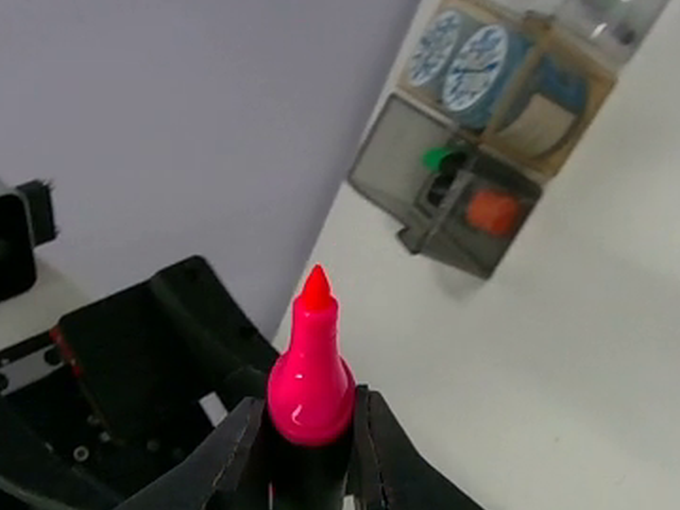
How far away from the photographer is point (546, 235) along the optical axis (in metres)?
0.474

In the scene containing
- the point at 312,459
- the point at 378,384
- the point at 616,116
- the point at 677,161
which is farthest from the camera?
the point at 378,384

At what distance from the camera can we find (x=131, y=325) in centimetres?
27.1

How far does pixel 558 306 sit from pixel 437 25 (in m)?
0.230

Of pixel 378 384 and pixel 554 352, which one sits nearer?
pixel 554 352

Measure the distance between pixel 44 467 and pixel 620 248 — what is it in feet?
1.061

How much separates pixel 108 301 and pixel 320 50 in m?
0.553

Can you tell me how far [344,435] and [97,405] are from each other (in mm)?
151

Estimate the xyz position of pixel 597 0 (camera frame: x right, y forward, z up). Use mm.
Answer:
(150, 442, 147)

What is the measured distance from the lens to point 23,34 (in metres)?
0.676

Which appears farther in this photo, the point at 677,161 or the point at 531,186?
the point at 531,186

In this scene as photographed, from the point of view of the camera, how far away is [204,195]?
0.765 metres

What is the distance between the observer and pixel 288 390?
0.424 ft

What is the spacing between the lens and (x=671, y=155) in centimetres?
40.8

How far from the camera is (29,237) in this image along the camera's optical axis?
0.266 metres

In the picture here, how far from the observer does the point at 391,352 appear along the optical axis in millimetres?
585

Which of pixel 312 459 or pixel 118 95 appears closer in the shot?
pixel 312 459

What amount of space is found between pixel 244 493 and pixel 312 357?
0.039m

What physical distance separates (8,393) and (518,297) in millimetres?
323

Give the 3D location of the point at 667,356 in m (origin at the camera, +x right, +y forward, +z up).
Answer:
(0.160, 0.361, -0.050)

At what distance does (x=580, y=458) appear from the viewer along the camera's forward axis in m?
0.383

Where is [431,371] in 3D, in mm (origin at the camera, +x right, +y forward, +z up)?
(65, 529, -83)

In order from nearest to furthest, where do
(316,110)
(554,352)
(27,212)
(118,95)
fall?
(27,212) < (554,352) < (118,95) < (316,110)
